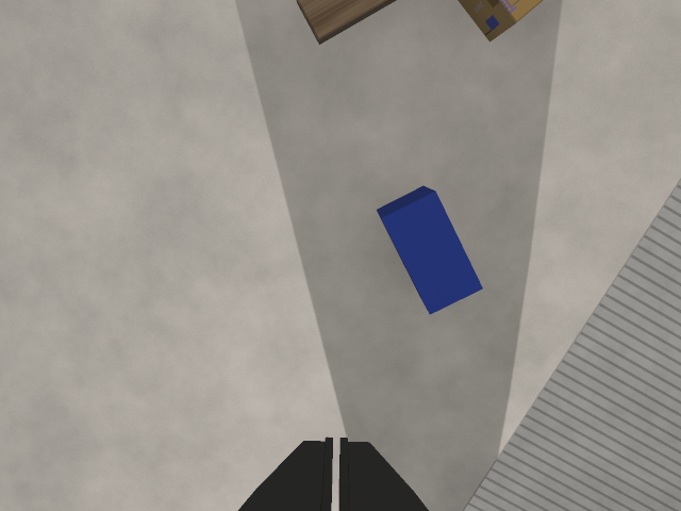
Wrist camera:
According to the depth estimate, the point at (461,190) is 438 mm from the camera.
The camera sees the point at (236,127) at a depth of 431 mm.
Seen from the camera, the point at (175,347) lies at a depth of 456 mm.
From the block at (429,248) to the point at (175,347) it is 200 mm.
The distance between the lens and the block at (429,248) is 386 mm.
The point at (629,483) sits 1150 mm from the camera.
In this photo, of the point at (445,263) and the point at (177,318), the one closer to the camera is the point at (445,263).
